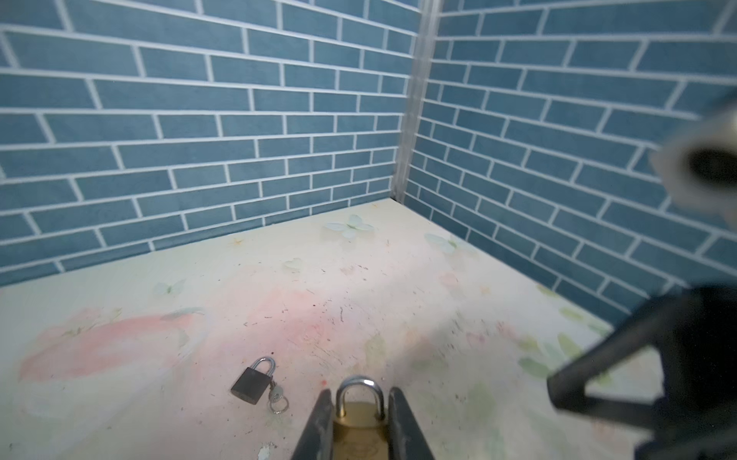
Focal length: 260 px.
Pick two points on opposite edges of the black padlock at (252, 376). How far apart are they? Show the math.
Physical span ≈ 3.3 cm
Opposite edges: (244, 371), (267, 386)
Span in the image = √((267 − 244)² + (386 − 371)²) = 27 px
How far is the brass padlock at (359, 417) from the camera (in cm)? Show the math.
Physical span ≈ 1.6 cm
Opposite edges: (333, 417), (385, 417)
Span in the image = 385 − 333 = 52 px
Distance = focal length × physical span ÷ span in the image = 260 × 1.6 ÷ 52 = 8.0 cm
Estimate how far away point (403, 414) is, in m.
0.07
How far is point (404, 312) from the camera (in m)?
0.41
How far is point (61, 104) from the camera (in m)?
0.35
